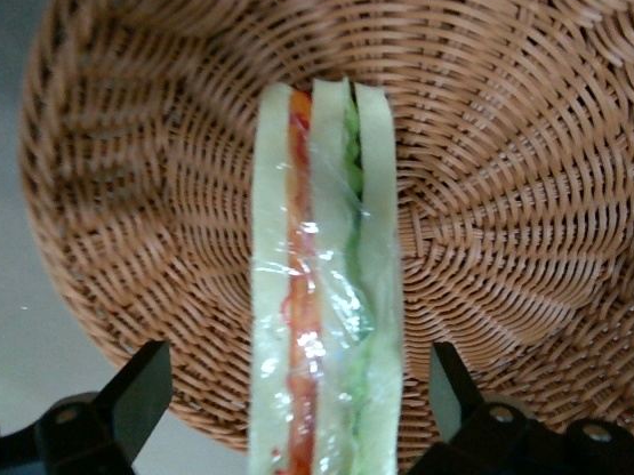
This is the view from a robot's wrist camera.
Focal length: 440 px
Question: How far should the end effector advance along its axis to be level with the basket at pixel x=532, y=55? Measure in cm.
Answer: Around 1.8 centimeters forward.

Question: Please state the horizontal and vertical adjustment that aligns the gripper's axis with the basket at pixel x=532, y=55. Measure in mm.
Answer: Move the gripper 85 millimeters to the right and 107 millimeters up.

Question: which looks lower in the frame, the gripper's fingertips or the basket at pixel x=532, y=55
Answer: The gripper's fingertips are lower in the frame.

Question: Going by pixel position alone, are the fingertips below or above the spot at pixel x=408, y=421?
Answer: In the picture, the fingertips are above the spot at pixel x=408, y=421.

